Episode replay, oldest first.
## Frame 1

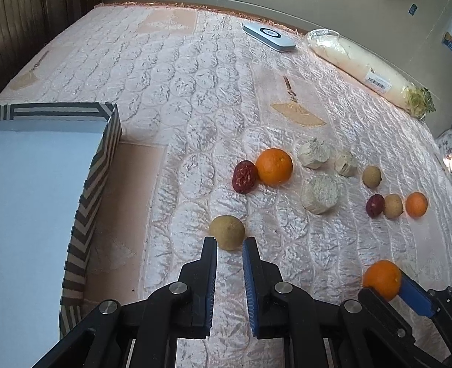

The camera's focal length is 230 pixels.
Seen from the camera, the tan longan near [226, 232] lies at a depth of 0.154 metres.
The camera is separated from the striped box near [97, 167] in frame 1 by 0.137 metres.
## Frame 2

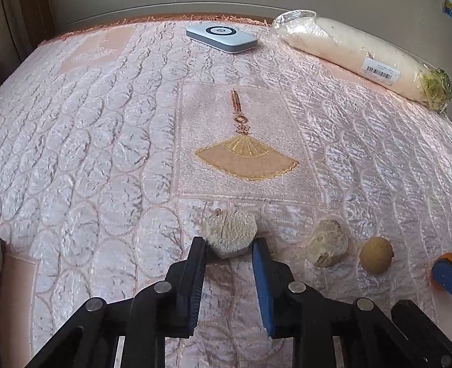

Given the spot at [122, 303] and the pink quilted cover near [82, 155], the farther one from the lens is the pink quilted cover near [82, 155].
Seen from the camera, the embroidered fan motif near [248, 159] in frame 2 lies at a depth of 0.167 metres.
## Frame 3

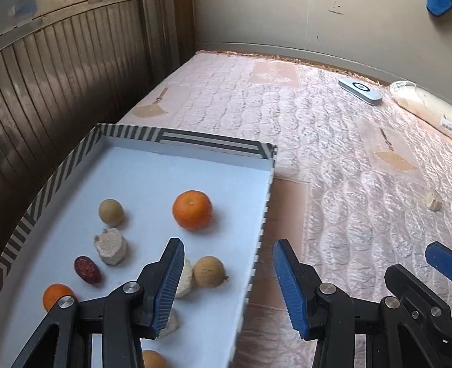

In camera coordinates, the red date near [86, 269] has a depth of 0.152 metres.
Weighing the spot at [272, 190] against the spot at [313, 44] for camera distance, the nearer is the spot at [272, 190].
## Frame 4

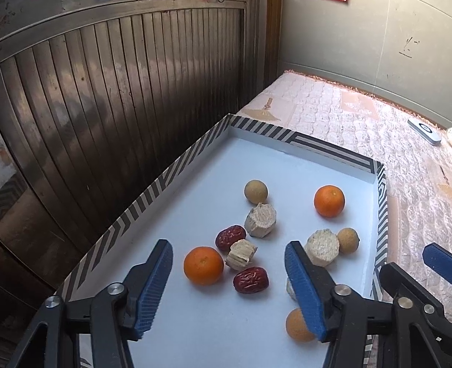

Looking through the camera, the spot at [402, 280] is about 0.093 metres away.
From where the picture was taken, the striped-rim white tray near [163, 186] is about 0.227 metres away.
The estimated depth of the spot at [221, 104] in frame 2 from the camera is 0.200 metres.
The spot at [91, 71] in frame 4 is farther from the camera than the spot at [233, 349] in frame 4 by 0.087 metres.
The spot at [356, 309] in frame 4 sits 0.061 metres from the camera.
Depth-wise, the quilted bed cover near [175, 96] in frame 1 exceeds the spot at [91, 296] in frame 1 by 0.112 metres.
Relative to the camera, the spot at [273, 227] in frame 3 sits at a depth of 0.200 metres.
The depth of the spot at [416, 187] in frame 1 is 0.259 metres.
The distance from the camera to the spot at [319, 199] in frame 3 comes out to 0.221 metres.
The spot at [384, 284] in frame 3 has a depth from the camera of 0.155 metres.
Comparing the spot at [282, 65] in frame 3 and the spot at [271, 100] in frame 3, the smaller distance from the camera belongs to the spot at [271, 100] in frame 3.
